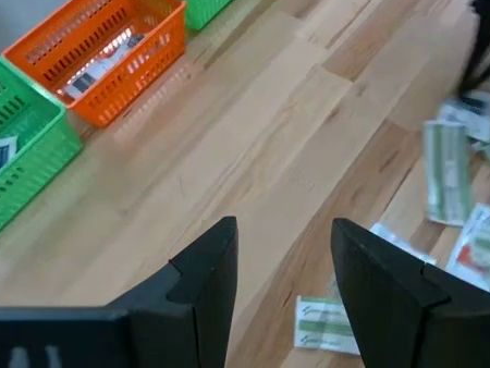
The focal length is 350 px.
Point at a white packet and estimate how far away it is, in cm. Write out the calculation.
Location: (445, 143)
Edges: (426, 174), (467, 172)
Apparent size = √((467 - 426)² + (174 - 172)²) = 41 px
Real size ≈ 3.3 cm
Distance = focal length × real size / apparent size = 350 × 3.3 / 41 = 28.2 cm
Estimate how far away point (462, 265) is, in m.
0.258
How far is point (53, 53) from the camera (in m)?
0.361
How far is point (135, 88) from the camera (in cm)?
34.8
